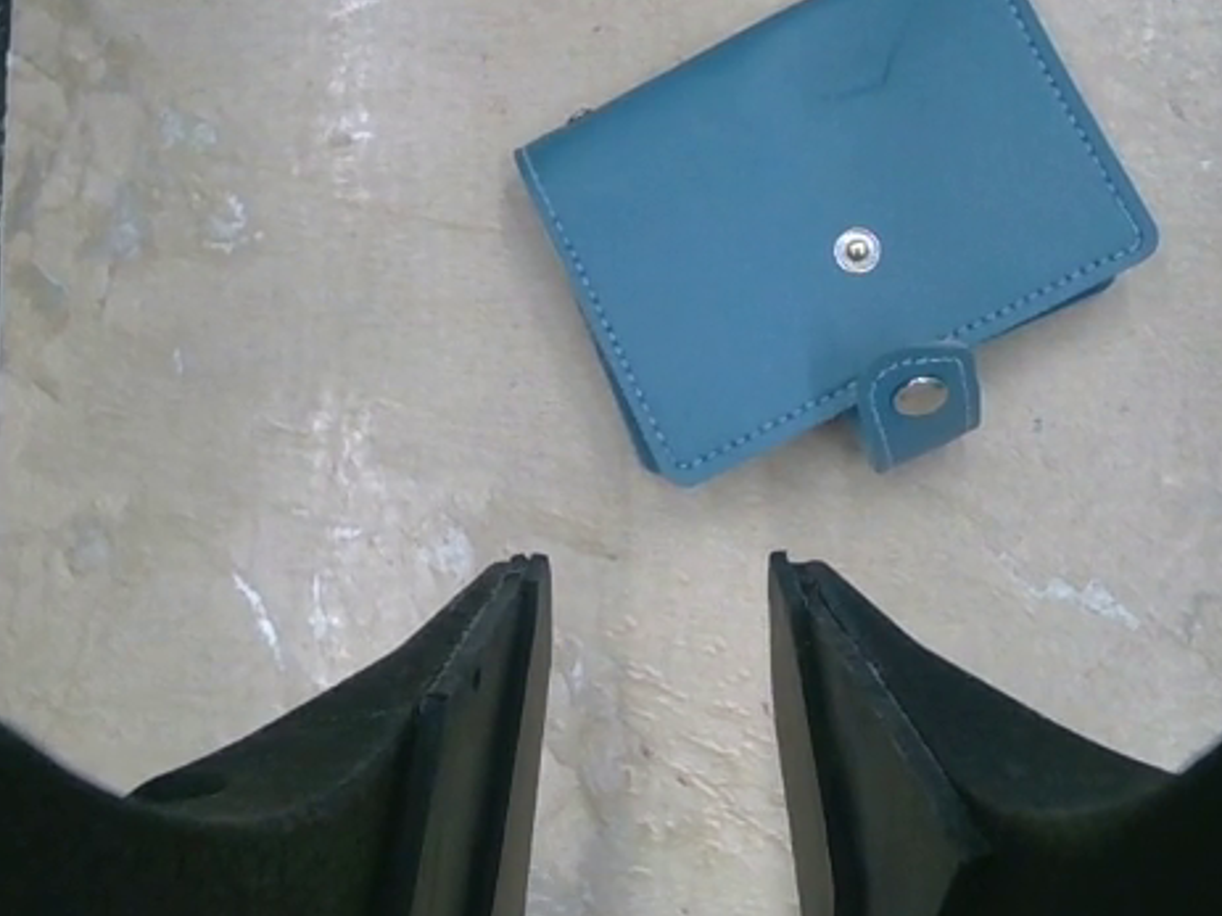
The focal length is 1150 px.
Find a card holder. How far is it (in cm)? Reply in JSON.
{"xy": [845, 199], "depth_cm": 22.1}
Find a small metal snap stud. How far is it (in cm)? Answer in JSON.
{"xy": [922, 392], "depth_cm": 21.4}
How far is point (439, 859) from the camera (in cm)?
9.0
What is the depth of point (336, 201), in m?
0.250
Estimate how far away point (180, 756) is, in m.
0.241
